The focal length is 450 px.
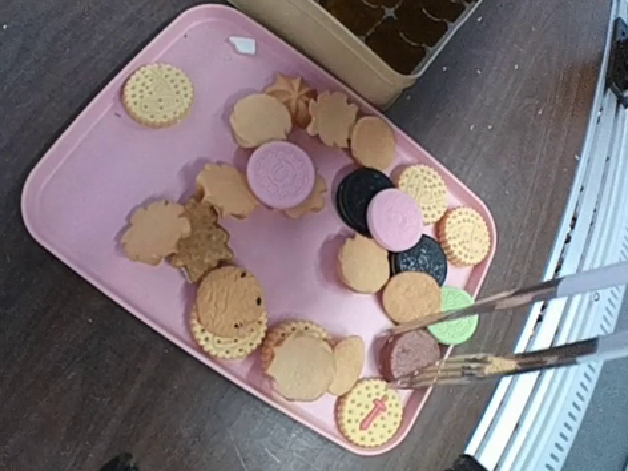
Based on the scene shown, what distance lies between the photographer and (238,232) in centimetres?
28.8

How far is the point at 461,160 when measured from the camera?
14.59 inches

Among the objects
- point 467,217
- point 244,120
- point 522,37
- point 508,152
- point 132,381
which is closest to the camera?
point 132,381

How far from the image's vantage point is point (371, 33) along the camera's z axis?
1.028 ft

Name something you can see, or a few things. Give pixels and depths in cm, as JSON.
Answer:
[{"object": "pink rectangular plastic tray", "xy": [72, 184], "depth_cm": 25.5}, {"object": "cookies", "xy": [281, 173], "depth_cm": 28.6}, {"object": "gold metal tin", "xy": [305, 32], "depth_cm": 30.9}, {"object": "dark red round cookie", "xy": [410, 351], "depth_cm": 29.7}]

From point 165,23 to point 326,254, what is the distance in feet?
0.696

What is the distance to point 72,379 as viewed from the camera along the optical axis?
23.6 centimetres

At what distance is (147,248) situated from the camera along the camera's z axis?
249mm

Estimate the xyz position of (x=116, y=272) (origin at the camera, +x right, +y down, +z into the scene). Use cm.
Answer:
(-12.1, 2.2, 25.6)

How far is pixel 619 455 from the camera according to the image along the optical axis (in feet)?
1.259

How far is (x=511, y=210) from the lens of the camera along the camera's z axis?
38.1 centimetres

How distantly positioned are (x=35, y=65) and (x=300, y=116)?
198mm

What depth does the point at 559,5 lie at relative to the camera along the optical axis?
0.504 m

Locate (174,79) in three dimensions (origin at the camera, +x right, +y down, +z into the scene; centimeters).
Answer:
(-9.4, -10.7, 28.3)

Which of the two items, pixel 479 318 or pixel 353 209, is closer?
pixel 353 209

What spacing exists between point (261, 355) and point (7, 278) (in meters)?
0.171

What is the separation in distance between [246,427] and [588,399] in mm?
343

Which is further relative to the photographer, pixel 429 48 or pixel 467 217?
pixel 467 217
